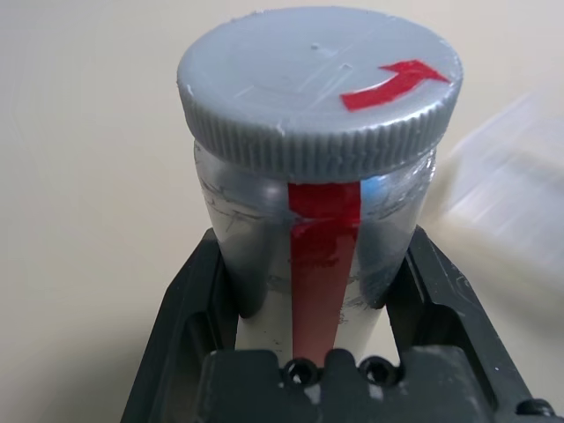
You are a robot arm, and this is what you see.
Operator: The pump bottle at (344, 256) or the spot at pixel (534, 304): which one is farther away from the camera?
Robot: I don't see the pump bottle anywhere in the frame.
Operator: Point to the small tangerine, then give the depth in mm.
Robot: There isn't a small tangerine in this view.
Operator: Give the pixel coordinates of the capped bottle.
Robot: (322, 221)
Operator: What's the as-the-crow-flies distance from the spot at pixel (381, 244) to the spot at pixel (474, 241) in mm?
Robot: That's roughly 166 millimetres.
